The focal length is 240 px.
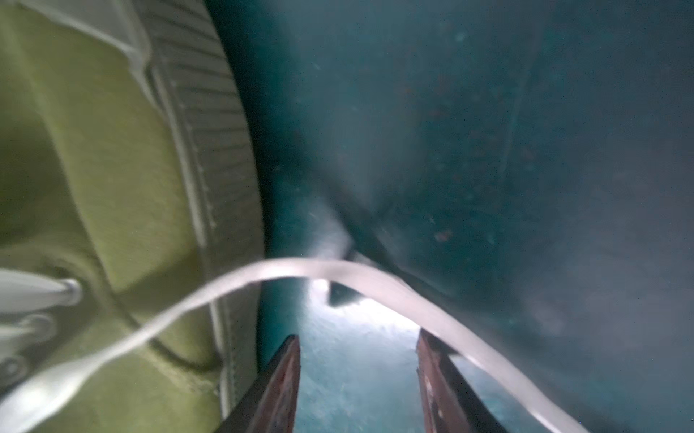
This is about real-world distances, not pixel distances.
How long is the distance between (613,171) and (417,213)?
0.05m

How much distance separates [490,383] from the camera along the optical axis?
0.309 ft

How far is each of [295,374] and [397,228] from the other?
60mm

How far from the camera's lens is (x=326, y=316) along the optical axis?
0.11 m

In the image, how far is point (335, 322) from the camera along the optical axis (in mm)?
112

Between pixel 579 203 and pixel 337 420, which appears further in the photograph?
pixel 337 420

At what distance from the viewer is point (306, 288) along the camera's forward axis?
0.365ft

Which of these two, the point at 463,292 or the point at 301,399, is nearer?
the point at 463,292

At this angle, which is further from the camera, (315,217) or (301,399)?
(301,399)

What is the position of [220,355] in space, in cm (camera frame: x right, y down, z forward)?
(-5.0, 5.1, 9.3)

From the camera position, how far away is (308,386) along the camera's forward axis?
0.13 metres

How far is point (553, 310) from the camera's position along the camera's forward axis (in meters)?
0.08

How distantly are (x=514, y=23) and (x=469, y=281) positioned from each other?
2.82 inches

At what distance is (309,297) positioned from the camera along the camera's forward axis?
0.11 m

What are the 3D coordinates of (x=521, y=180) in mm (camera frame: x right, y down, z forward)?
(50, -9, 71)

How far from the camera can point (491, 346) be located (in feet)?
0.30

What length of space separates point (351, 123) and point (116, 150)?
0.234ft
